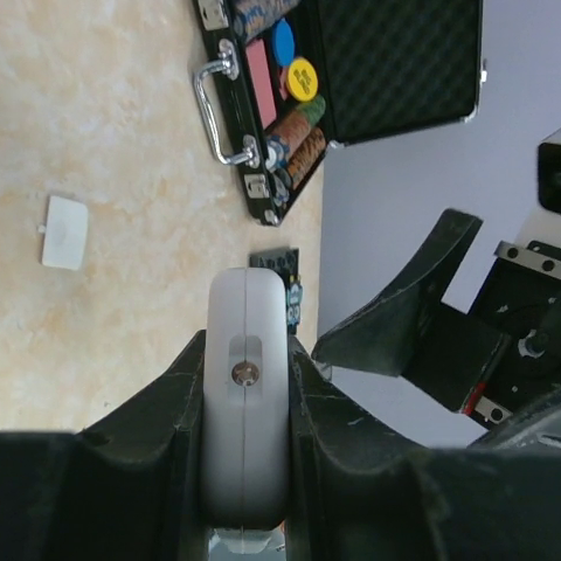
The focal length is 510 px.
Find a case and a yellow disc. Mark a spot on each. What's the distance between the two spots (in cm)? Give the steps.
Case: at (393, 49), depth ≈ 66.2 cm
Yellow disc: at (304, 81), depth ≈ 63.7 cm
Difference across the image ≈ 13.1 cm
Depth difference = 66.2 - 63.7 = 2.5 cm
Distance = sqrt(difference across the image^2 + depth difference^2) = sqrt(13.1^2 + 2.5^2) = 13.3 cm
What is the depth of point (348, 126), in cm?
72.9
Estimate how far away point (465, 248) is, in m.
0.28
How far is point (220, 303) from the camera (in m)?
0.10
